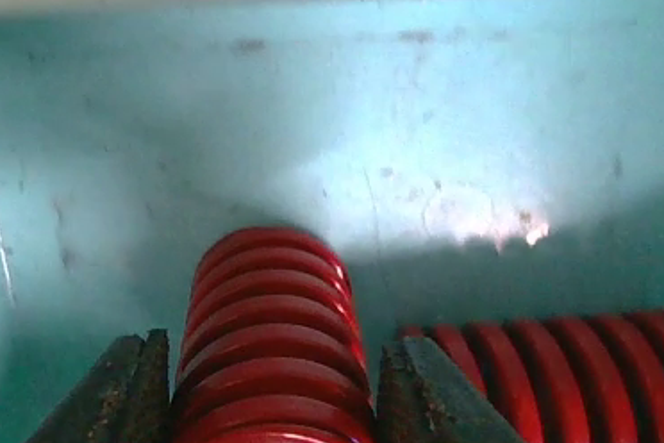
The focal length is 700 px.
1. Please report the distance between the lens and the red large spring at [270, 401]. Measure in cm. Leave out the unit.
8.4
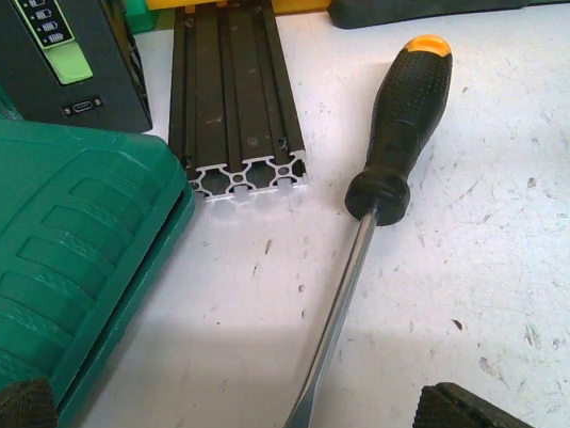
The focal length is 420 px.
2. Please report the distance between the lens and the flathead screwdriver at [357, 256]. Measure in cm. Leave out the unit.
15.1
